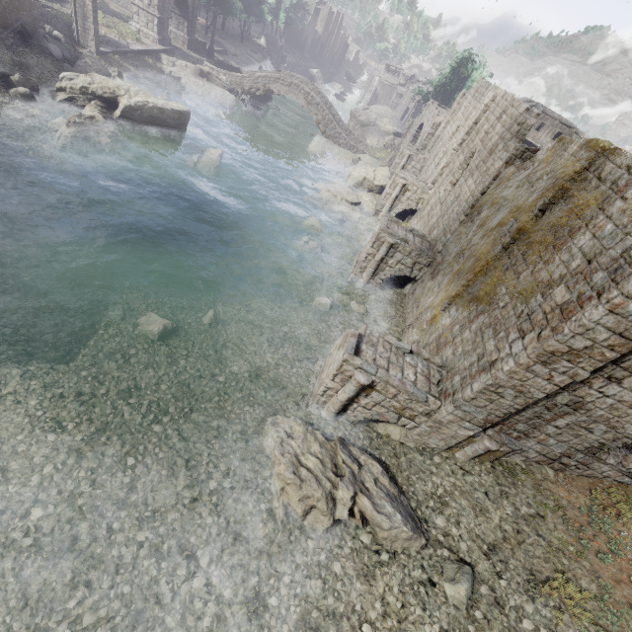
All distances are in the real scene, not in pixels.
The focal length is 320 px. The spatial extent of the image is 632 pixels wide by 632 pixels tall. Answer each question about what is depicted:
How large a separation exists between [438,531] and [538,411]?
4.36m

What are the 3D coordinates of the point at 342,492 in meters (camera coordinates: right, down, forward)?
(0.68, 4.60, 8.25)

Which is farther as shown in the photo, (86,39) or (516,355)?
(86,39)

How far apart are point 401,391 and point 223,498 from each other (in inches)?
228

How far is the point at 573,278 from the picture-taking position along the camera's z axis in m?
7.29

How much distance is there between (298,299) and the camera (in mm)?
16172

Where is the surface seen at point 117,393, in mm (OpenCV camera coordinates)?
(-6016, 2344, 9555)

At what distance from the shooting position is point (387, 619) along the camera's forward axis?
725 centimetres

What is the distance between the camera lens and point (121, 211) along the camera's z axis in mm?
16797

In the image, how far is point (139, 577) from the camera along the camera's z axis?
6.91 meters

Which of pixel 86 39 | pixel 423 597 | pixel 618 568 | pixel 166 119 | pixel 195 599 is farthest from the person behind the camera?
pixel 86 39

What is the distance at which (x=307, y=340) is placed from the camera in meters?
14.0

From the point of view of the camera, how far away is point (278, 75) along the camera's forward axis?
110ft

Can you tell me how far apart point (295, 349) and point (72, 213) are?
12.5 metres

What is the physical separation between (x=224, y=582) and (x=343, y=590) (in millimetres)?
2792

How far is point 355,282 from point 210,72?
101 feet

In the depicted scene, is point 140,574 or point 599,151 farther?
point 599,151

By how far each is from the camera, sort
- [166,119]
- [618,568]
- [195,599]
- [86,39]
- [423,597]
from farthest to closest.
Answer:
[86,39] > [166,119] > [618,568] > [423,597] > [195,599]

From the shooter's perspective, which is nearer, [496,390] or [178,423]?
[496,390]

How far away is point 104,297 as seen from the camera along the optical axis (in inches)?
484

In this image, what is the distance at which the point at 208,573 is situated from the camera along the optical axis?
7258mm

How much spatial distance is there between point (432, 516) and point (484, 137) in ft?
64.4

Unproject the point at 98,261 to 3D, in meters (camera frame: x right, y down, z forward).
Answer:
(-9.41, -2.37, 13.66)
